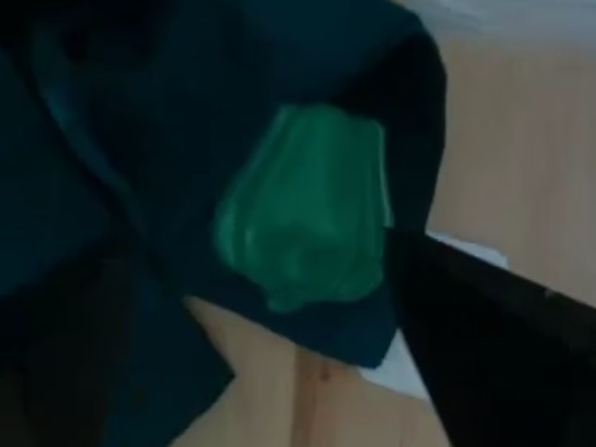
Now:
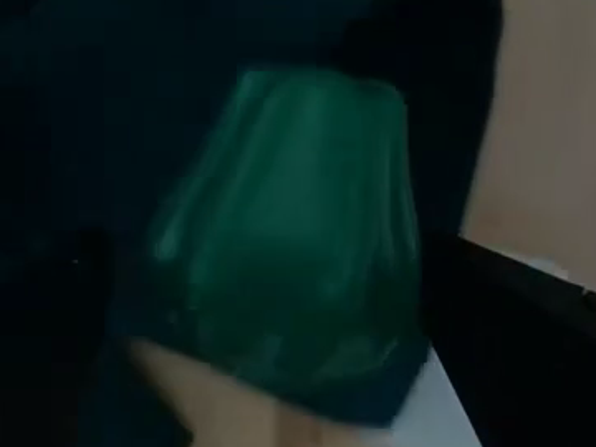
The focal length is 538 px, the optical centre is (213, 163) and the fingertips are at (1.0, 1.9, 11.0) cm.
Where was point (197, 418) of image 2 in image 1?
[237, 361]
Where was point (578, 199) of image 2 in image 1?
[510, 209]
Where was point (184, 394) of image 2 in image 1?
[229, 344]
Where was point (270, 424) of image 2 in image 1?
[291, 367]
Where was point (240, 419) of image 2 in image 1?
[270, 363]
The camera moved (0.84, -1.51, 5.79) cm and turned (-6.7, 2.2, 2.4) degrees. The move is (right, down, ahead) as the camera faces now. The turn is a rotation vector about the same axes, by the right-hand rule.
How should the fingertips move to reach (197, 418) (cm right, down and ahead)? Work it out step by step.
Match in image 1: (237, 361)
Lens distortion: small
Corrected for the turn = (237, 361) rotated by (6.7, -2.2, -2.4) degrees = (223, 291)
Parallax in y = 291 − 418 = -127 px
Pixels from centre = 291 − 163 = 128 px
Depth = (focal length × move down − pixels from centre × move ahead) / parallax = (538 × (-1.51) − 128 × 5.79) / (-127) = (-812.38 − 741.12) / (-127) = -1553.5 / (-127) = 12.2 cm
Right of the camera = (x − centre x) × depth / focal length = (197 − 213) × 12.2 / 538 = -0.4 cm
Down from the camera = (y − centre y) × depth / focal length = (418 − 163) × 12.2 / 538 = 5.8 cm
From the fingertips = (right, down, depth) − fingertips = (-0.4, 5.8, 12.2) − (1.0, 1.9, 11.0) = (-1.4, 3.9, 1.2) cm
Between the fingers? no
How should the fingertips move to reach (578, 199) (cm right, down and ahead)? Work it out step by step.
Match in image 1: (510, 209)
Lens distortion: small
Corrected for the turn = (510, 209) rotated by (6.7, -2.2, -2.4) degrees = (483, 134)
Parallax in x = 483 − 578 = -95 px
Pixels from centre = 483 − 213 = 270 px
Depth = (focal length × move right − pixels from centre × move ahead) / parallax = (538 × 0.84 − 270 × 5.79) / (-95) = (451.92 − 1563.3) / (-95) = -1111.38 / (-95) = 11.7 cm
Right of the camera = (x − centre x) × depth / focal length = (578 − 213) × 11.7 / 538 = 7.9 cm
Down from the camera = (y − centre y) × depth / focal length = (199 − 163) × 11.7 / 538 = 0.8 cm
From the fingertips = (right, down, depth) − fingertips = (7.9, 0.8, 11.7) − (1.0, 1.9, 11.0) = (6.9, -1.1, 0.7) cm
Between the fingers? no
